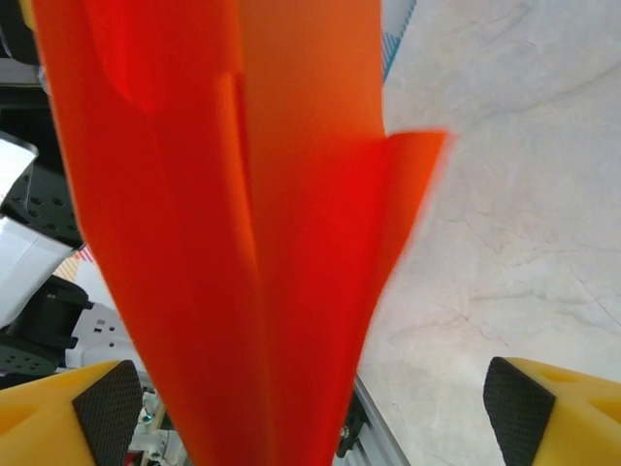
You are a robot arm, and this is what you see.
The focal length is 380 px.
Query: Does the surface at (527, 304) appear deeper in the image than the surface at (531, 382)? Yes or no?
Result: Yes
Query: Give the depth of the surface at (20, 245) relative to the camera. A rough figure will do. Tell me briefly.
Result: 28 cm.
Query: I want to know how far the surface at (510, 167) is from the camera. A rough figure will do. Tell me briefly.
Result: Looks like 36 cm.
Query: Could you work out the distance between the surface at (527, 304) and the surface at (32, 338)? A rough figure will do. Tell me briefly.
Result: About 47 cm, straight-line.
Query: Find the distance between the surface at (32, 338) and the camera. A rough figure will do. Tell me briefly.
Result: Maybe 39 cm.
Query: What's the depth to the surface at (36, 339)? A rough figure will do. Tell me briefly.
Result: Close to 39 cm.
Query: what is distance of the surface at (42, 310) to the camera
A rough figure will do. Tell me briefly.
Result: 40 cm from the camera.
